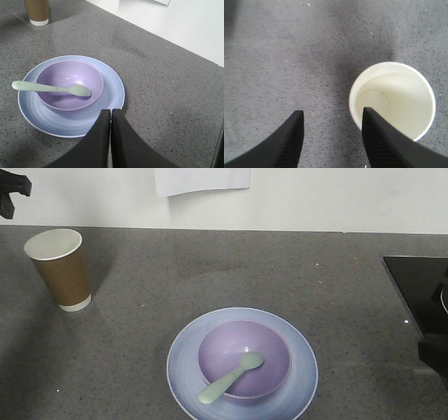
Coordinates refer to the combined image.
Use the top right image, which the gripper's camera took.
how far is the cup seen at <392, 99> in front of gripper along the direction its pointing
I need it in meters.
Roughly 0.137 meters.
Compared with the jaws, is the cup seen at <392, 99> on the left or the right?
Right.
